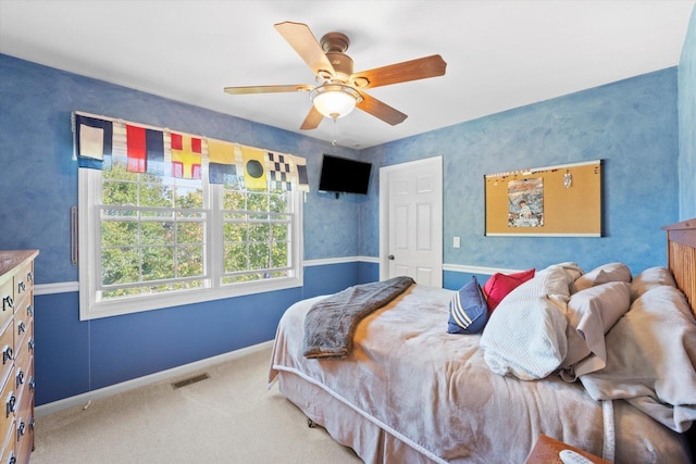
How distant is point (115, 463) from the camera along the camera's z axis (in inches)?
68.4

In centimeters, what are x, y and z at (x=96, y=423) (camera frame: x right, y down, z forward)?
(-171, 130, 209)

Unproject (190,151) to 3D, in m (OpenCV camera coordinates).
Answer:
(-1.42, -0.73, 2.79)

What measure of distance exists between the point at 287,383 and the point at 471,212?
2.46 meters

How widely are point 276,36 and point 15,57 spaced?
6.01 ft

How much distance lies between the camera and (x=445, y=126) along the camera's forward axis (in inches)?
138

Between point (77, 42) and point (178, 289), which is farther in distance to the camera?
point (178, 289)

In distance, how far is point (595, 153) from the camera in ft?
8.43

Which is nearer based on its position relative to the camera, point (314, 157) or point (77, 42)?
point (77, 42)

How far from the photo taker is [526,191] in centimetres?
294

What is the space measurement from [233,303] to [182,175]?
1343 mm

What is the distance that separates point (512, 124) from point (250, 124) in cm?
267

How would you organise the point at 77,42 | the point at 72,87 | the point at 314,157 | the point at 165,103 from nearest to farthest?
the point at 77,42 < the point at 72,87 < the point at 165,103 < the point at 314,157

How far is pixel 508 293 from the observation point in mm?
1657

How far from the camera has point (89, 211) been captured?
2.38 metres

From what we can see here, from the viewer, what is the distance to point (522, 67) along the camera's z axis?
7.35ft

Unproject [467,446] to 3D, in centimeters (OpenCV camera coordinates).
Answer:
(49, 88, 127)

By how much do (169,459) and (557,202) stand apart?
135 inches

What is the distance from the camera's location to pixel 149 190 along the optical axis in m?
2.71

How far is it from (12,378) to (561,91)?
386cm

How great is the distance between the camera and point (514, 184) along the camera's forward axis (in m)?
3.01

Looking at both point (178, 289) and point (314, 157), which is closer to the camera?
point (178, 289)

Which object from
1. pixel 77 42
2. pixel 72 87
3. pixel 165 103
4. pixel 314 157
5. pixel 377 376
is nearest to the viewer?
pixel 377 376
